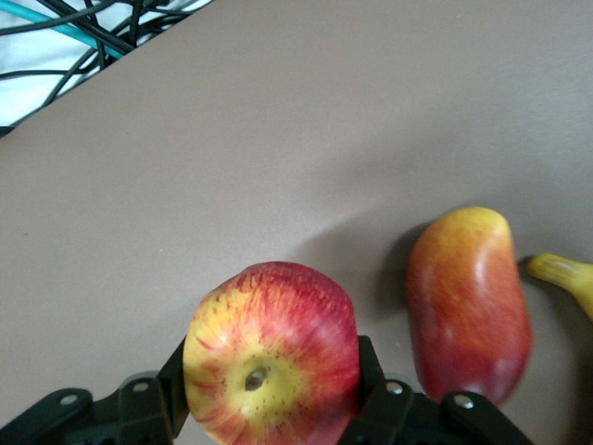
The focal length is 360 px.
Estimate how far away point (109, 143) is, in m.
0.279
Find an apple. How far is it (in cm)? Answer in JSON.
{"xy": [272, 371], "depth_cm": 11.9}
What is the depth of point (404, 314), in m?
0.246
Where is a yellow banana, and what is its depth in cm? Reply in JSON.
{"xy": [569, 273], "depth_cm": 21.5}
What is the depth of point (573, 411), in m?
0.233
